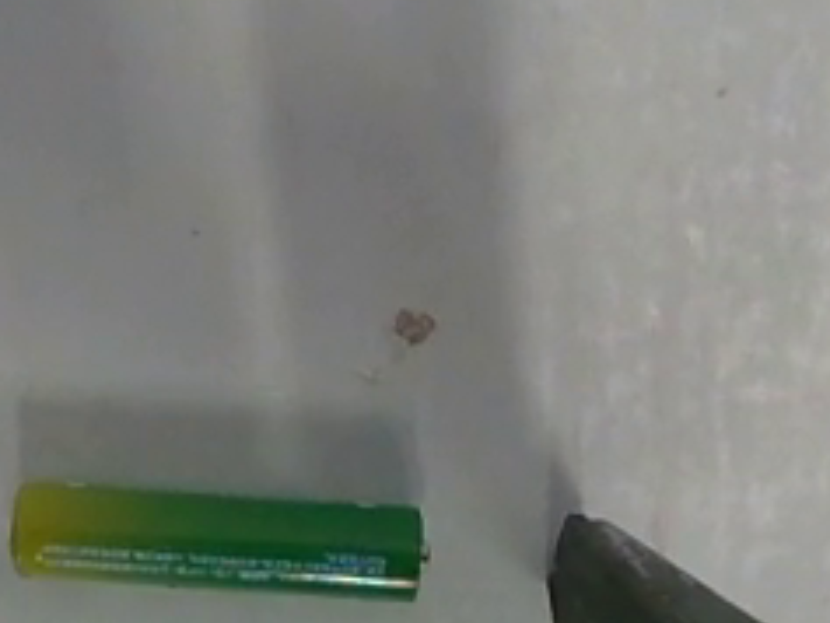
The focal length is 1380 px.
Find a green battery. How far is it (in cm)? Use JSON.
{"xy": [124, 533], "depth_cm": 14.6}
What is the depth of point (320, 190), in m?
0.141
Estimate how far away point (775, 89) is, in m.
0.137
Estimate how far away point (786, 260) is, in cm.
14.2
